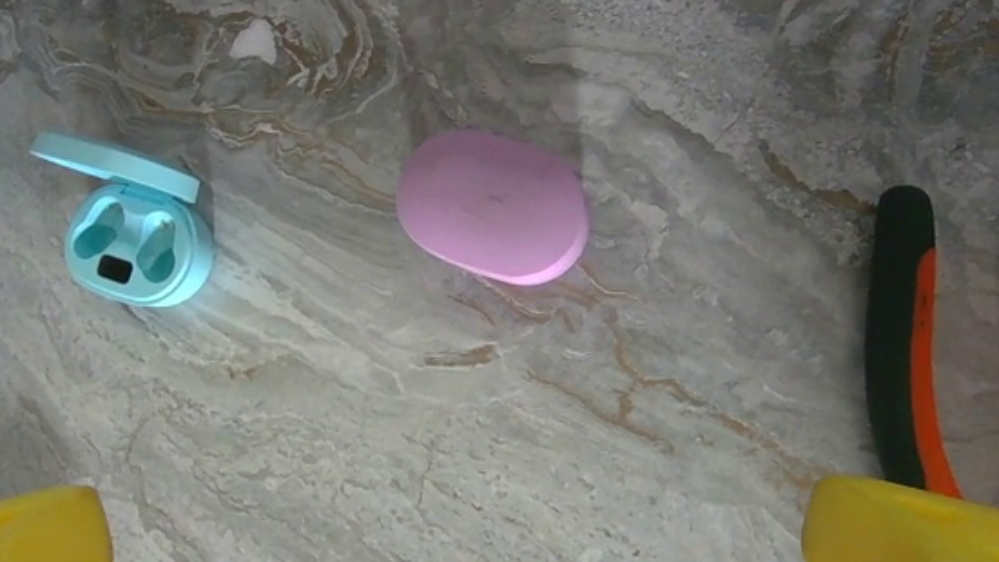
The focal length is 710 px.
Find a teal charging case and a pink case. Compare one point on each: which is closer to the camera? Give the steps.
Teal charging case: pixel (140, 247), depth ≈ 25.4 cm
Pink case: pixel (490, 203), depth ≈ 20.6 cm
Comparison: 20.6 < 25.4
Closer: pink case
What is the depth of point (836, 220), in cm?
20.3
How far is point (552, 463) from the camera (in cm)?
21.4
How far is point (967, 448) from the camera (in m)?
0.184
